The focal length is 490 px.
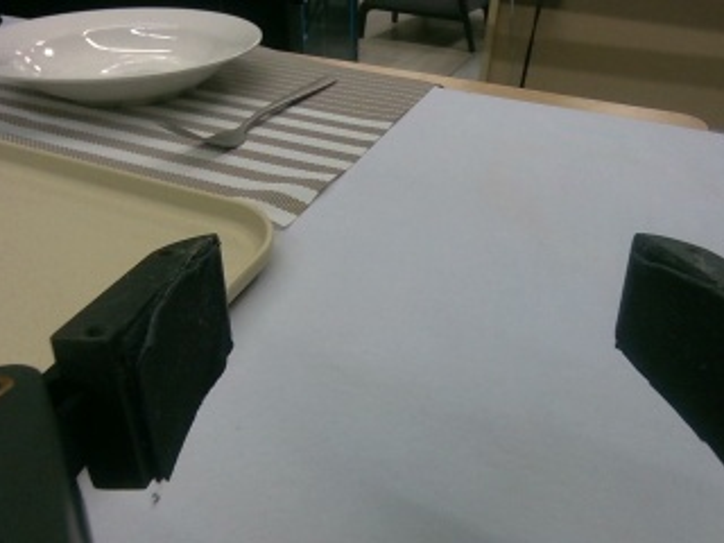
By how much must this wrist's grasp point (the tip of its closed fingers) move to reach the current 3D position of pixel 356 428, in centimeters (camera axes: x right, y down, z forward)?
(-1.7, 4.4, 4.7)

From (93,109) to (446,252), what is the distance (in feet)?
0.952

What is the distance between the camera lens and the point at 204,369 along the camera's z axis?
89mm

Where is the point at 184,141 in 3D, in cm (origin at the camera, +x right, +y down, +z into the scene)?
(-11.4, -8.4, 32.5)

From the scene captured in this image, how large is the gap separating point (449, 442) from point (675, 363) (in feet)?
0.275

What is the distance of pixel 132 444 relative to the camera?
0.068 metres

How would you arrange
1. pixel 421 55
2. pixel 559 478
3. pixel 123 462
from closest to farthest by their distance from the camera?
1. pixel 123 462
2. pixel 559 478
3. pixel 421 55

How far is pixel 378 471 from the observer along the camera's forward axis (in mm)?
147

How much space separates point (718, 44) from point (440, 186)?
134.4cm

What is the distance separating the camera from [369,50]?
119.29 inches

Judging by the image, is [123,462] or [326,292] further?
[326,292]

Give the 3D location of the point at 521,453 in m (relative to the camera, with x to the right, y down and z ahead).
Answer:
(0.050, 0.057, 0.150)

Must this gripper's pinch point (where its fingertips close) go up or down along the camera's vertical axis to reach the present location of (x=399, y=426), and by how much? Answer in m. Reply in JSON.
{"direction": "down", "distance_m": 0.044}

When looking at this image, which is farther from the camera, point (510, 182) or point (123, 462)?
point (510, 182)

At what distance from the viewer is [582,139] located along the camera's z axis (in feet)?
1.106

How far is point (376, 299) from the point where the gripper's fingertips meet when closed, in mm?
95

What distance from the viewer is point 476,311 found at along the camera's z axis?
0.200 meters

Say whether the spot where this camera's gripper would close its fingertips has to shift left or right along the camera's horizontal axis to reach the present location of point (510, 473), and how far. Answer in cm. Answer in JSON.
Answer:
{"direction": "right", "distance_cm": 3.0}

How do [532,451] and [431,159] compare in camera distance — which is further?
[431,159]

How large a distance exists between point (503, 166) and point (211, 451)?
23.5 cm

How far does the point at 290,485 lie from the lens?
5.66 inches

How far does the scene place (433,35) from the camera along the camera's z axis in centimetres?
337.8

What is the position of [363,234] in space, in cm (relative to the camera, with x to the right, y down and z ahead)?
(0.1, -1.8, 24.4)

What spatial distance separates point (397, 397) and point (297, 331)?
0.159 ft

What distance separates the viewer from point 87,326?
6.6 centimetres

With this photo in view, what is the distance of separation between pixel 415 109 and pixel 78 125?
23.8cm

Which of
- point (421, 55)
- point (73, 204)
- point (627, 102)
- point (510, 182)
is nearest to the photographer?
point (73, 204)
